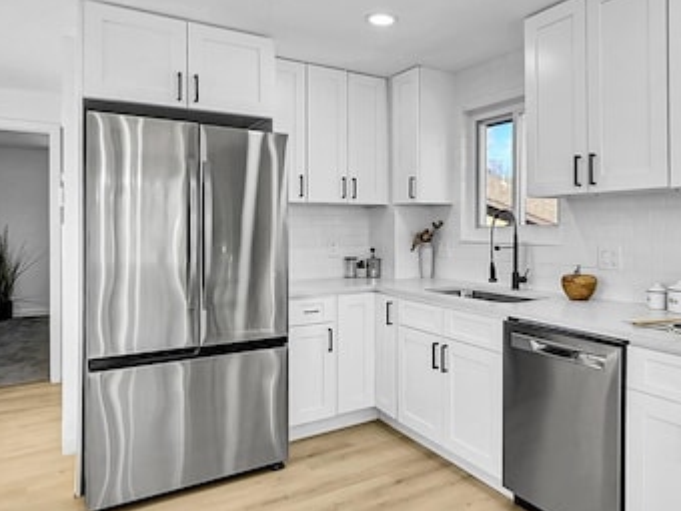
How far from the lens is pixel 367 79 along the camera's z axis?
4084mm

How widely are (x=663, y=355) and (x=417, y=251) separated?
2.52 meters

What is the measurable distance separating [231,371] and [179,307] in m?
0.45

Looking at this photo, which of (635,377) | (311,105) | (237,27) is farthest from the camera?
(311,105)

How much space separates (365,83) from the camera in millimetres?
4079

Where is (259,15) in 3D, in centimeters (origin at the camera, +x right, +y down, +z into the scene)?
(-40, -124, 301)

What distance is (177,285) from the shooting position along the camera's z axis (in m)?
2.94

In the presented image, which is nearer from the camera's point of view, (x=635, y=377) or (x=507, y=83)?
(x=635, y=377)

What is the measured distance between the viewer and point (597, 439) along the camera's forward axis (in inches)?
84.0

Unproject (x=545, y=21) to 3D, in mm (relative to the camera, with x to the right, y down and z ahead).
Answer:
(1025, -1166, 2687)

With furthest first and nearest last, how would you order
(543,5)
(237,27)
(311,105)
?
1. (311,105)
2. (237,27)
3. (543,5)

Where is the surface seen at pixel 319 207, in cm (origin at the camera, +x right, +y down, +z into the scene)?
(-13, -36, 430)

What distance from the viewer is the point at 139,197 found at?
2.85 meters

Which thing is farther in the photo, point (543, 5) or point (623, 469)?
point (543, 5)

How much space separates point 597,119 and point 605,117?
42 mm

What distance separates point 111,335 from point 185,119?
1260mm

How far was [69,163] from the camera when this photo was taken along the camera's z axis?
10.7 feet

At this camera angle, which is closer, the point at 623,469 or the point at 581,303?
the point at 623,469

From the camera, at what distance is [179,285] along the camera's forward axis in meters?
2.94

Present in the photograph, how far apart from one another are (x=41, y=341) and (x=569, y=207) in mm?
6062

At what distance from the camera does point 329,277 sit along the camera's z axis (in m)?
4.37

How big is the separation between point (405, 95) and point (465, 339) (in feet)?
6.22

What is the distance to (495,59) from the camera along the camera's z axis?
360 centimetres
